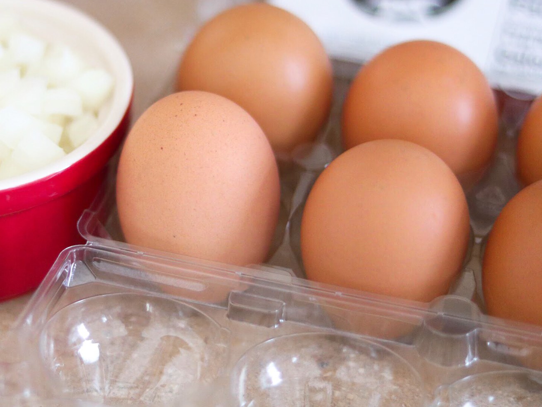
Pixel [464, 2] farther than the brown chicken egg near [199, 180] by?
4.8 in

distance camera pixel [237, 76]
12.6 in

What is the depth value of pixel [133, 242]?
12.1 in

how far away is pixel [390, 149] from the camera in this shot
11.5 in

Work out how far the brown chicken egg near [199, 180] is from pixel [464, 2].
6.4 in

